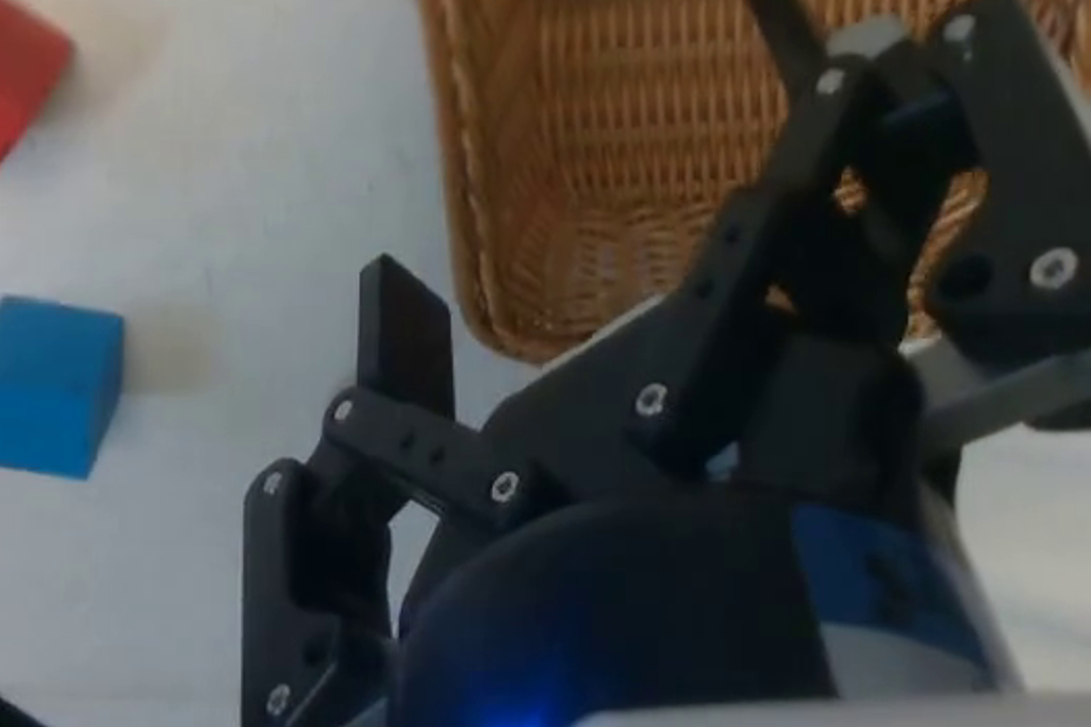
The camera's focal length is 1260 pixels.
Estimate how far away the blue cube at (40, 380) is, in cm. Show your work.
Physical size ≈ 6.6 cm
Opposite edges: (24, 468), (55, 305)
Size in the image = √((55 - 24)² + (468 - 305)²) = 166 px
Depth = focal length × physical size / size in the image = 1260 × 6.6 / 166 = 50.1 cm
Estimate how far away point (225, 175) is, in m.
0.466
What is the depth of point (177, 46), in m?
0.432
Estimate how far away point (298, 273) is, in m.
0.494
